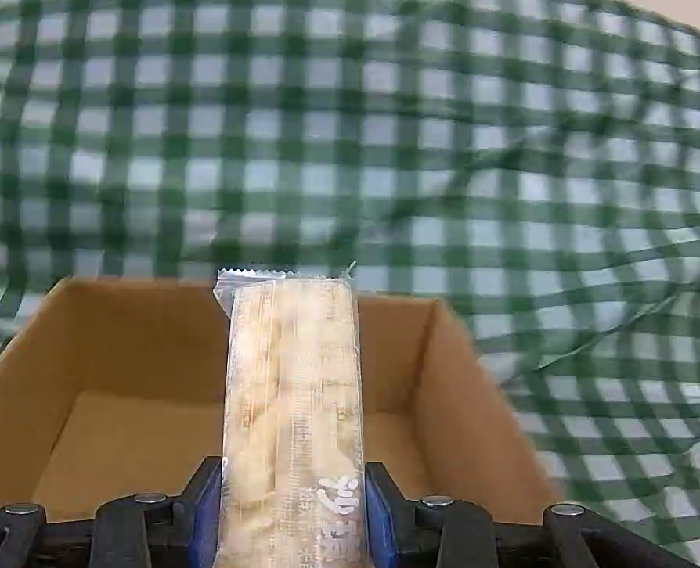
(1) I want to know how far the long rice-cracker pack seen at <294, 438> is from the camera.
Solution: About 13.5 centimetres from the camera.
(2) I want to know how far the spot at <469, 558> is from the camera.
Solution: About 7.6 centimetres from the camera.
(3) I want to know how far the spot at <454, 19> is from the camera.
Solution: About 61.2 centimetres from the camera.
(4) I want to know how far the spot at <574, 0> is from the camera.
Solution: About 63.1 centimetres from the camera.
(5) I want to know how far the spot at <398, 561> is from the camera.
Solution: About 9.0 centimetres from the camera.
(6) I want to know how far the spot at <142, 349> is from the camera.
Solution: About 39.7 centimetres from the camera.
